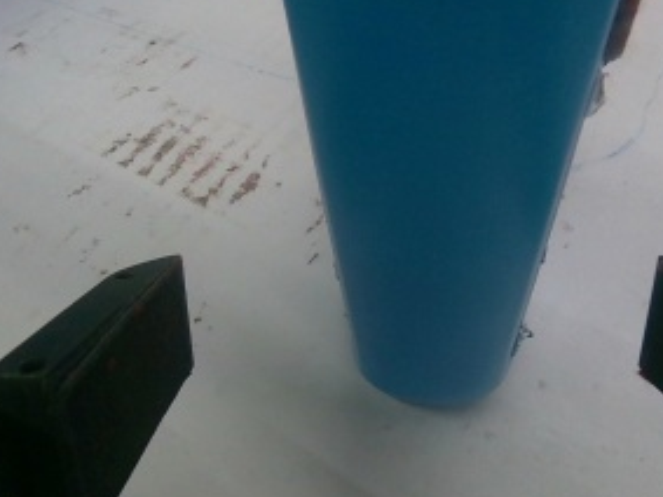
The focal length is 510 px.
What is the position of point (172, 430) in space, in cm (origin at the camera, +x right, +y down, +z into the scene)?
(-5.2, 6.0, 17.2)

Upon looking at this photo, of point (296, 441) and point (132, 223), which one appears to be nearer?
point (296, 441)

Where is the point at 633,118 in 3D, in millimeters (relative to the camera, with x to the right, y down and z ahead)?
(144, -62, 231)

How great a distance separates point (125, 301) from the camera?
0.257 feet

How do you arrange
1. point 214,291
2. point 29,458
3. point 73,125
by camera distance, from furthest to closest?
point 73,125, point 214,291, point 29,458

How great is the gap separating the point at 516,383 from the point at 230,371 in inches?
3.89

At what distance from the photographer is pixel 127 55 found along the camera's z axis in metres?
0.307

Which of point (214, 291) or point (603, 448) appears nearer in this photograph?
point (603, 448)

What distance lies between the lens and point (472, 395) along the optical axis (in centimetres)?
15.6

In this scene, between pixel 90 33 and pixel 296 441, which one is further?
pixel 90 33

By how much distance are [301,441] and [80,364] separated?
112 millimetres

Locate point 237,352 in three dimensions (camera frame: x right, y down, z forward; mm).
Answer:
(-34, 38, 187)

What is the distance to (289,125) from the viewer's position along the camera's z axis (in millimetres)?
258

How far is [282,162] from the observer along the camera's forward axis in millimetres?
243

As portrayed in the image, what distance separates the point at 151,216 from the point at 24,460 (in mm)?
179

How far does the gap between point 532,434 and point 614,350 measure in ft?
0.142

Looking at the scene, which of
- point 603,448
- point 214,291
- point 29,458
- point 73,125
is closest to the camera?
point 29,458

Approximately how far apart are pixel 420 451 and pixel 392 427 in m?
0.011

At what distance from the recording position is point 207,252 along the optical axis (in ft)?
0.710

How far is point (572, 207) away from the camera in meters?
0.208

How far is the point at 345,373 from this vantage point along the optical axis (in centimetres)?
17.7

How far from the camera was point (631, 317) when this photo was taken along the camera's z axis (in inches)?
6.87

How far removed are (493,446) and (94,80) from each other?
28.0 centimetres
